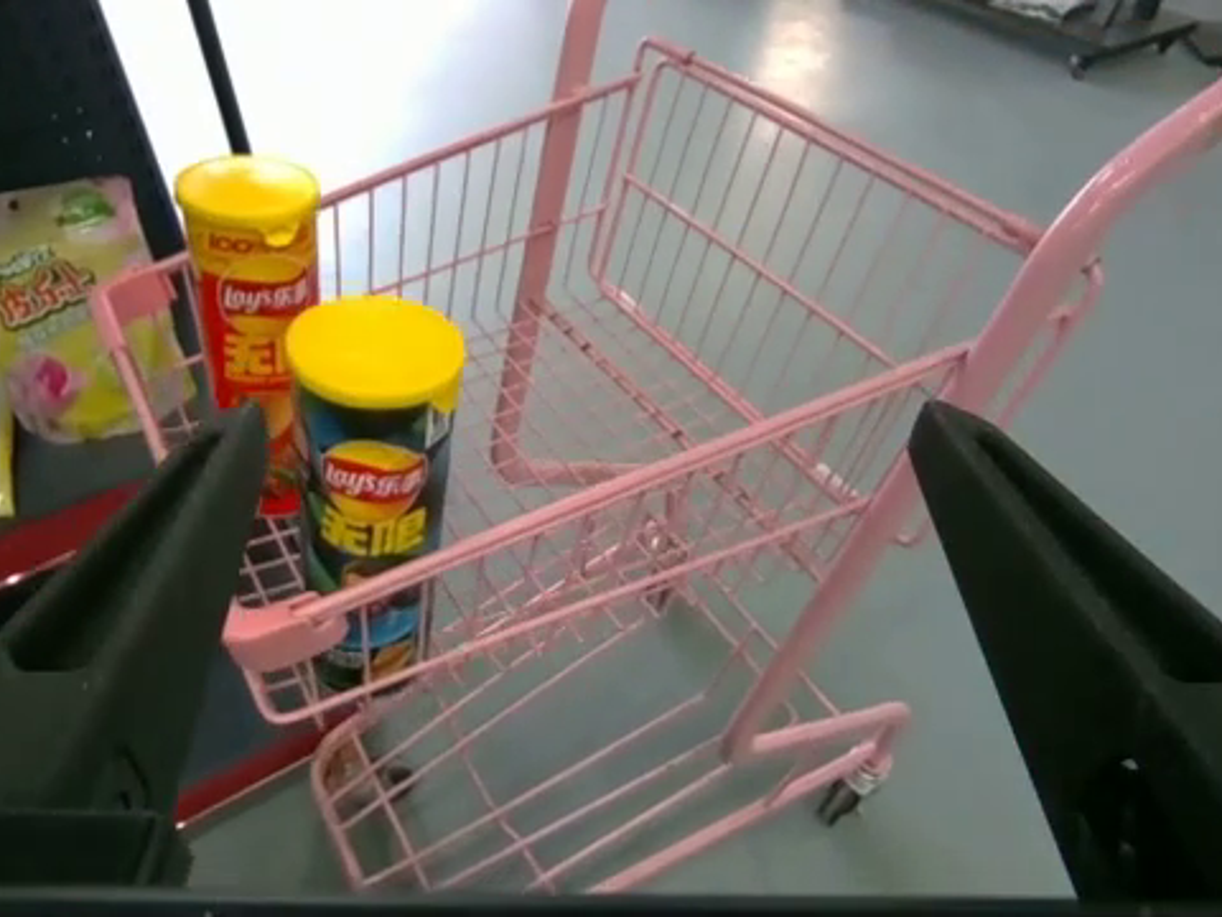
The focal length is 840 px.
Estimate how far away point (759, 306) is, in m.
1.74
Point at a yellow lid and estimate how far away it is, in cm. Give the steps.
Pixel: (375, 347)
Opposite edges: (286, 352), (464, 352)
Size in pixels = 464 − 286 = 178 px
Real size ≈ 6.5 cm
Depth = focal length × real size / size in pixels = 840 × 6.5 / 178 = 30.7 cm
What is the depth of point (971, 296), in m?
1.78
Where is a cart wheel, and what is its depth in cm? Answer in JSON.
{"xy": [838, 803], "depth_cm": 96.3}
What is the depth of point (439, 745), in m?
1.04
